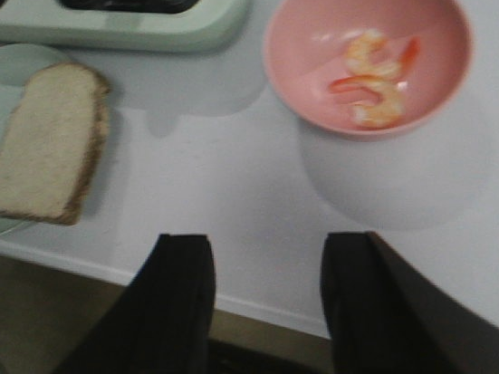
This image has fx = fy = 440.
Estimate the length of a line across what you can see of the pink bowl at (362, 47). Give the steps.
Actual size ≈ 13.1 cm
Endpoints: (271, 21), (463, 76)
Size in pixels = √((463 − 271)² + (76 − 21)²) = 200 px
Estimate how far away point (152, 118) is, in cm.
38.2
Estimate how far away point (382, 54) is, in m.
0.339
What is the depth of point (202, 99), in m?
0.377
